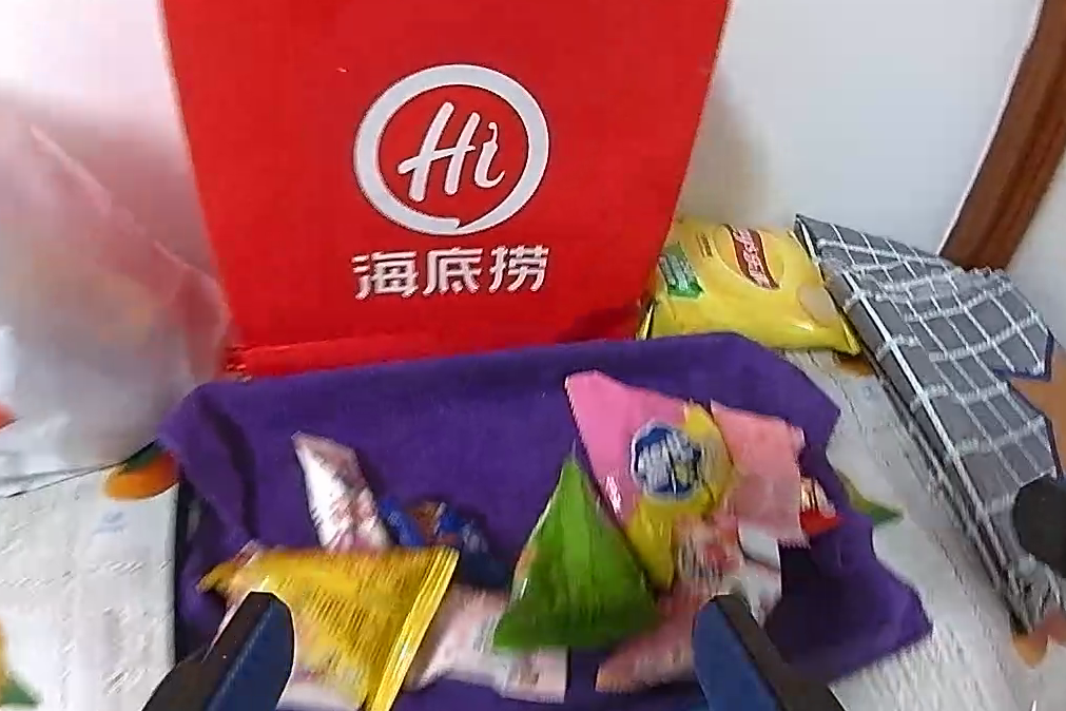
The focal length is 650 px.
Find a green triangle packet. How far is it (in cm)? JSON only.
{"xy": [575, 556], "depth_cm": 25.8}
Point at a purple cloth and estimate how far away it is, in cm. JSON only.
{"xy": [464, 408], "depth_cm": 35.7}
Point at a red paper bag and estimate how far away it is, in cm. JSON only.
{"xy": [448, 123], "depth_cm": 24.6}
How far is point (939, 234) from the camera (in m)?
0.542
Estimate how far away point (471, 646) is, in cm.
25.6
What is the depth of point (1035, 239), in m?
0.462
